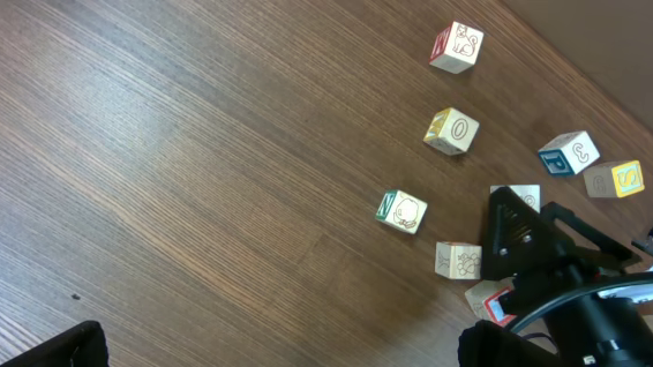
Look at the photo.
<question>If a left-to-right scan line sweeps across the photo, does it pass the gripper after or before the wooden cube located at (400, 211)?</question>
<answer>Before.</answer>
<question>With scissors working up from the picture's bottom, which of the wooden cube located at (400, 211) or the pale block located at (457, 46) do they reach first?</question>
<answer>The wooden cube.</answer>
